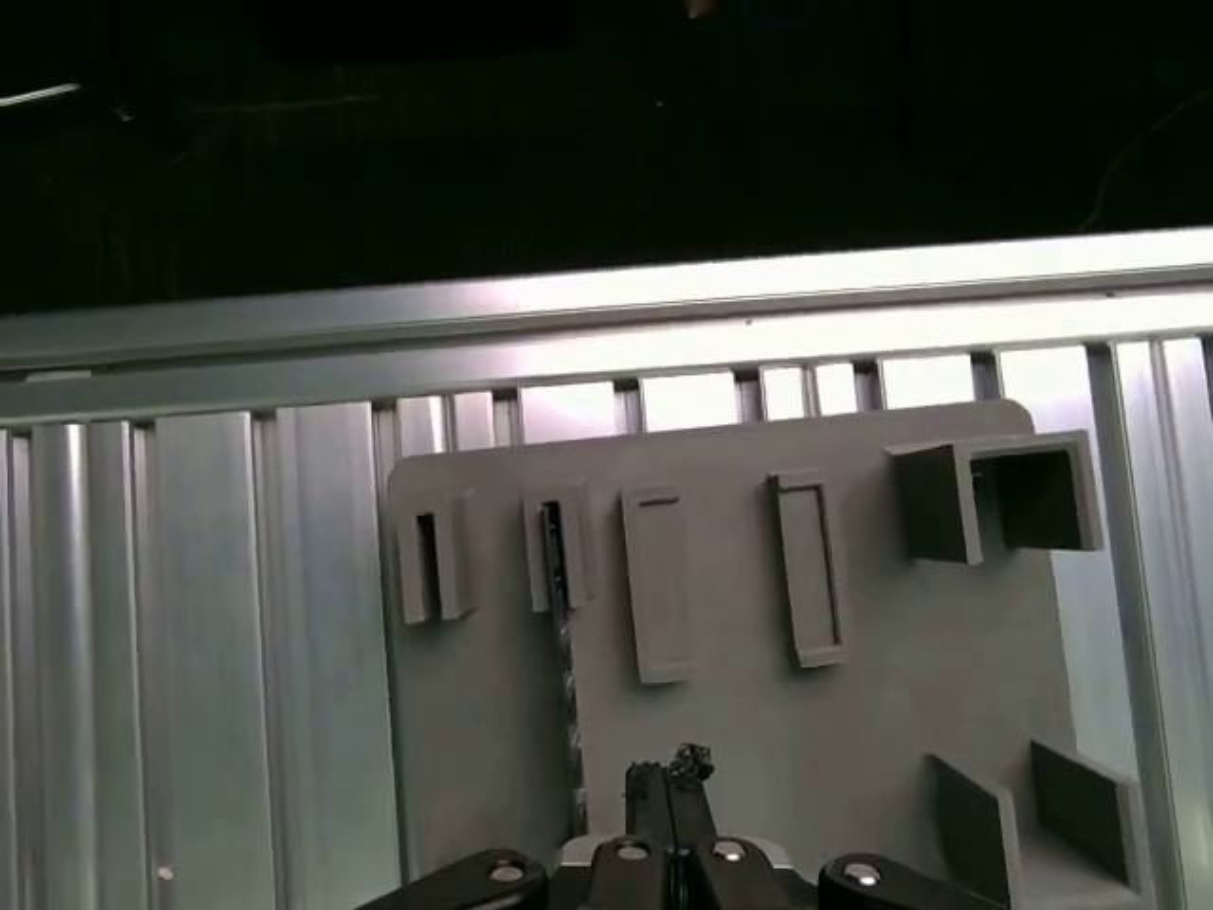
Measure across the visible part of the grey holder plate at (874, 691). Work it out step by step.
True span ≈ 20.6 cm
Edge pixels: (405, 697), (1061, 655)
Span in pixels = sqrt((1061 - 405)^2 + (697 - 655)^2) = 657 px
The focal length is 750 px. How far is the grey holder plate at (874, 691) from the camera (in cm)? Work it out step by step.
Distance from the camera = focal length * true span / span in pixels = 750 * 20.6 / 657 = 23.5 cm
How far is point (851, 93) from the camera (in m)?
1.066
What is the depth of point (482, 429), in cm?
24.1
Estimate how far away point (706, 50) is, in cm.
106.5
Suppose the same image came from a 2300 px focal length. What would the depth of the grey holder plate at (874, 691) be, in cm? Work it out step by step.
Distance from the camera = focal length * true span / span in pixels = 2300 * 20.6 / 657 = 72.1 cm
